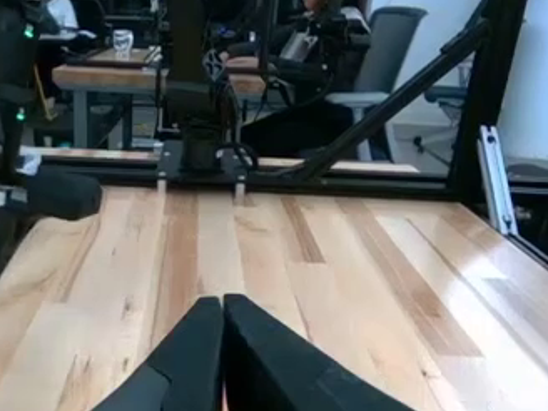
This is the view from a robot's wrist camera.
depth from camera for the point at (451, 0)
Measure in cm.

About 466.1 centimetres.

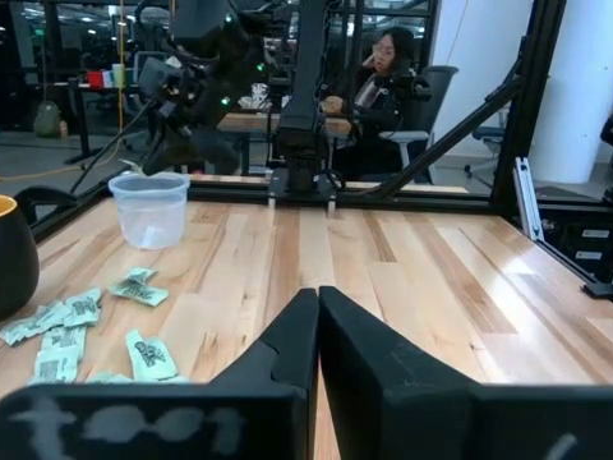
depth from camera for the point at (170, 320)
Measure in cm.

About 40.8 centimetres.

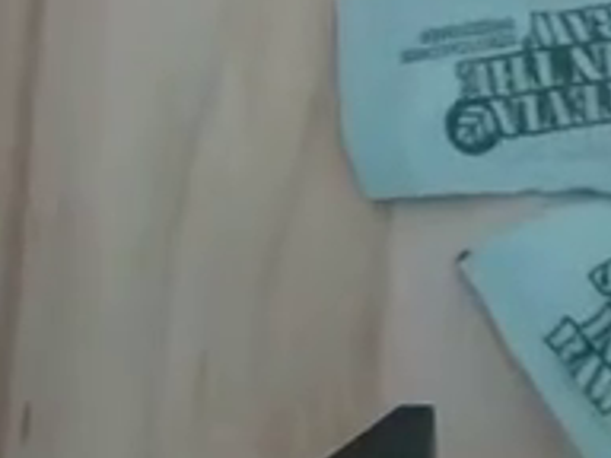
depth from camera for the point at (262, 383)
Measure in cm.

About 15.5 centimetres.

